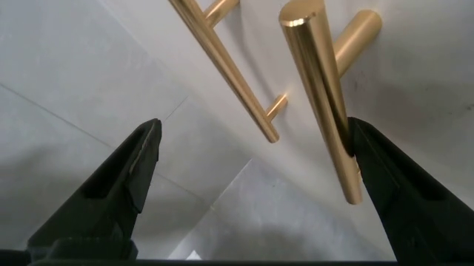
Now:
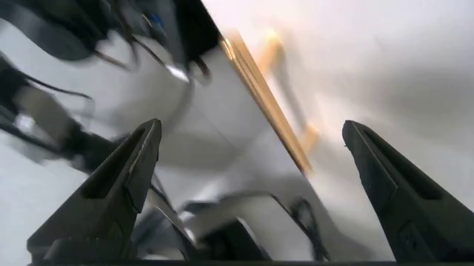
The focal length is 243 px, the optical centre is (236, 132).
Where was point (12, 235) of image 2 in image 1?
out of view
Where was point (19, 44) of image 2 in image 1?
out of view
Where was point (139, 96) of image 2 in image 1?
[70, 177]
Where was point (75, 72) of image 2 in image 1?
out of view
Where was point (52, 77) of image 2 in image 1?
out of view
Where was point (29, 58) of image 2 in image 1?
out of view
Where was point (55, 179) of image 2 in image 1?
out of view
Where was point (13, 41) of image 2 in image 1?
out of view
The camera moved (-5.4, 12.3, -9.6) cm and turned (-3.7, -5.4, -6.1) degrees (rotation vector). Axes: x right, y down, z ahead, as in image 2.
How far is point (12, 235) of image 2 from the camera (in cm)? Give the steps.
Same point in image 1: out of view, so can't triangulate
Depth ≈ 64.7 cm
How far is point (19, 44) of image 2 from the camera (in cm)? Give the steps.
Same point in image 1: out of view, so can't triangulate
Depth ≈ 48.4 cm
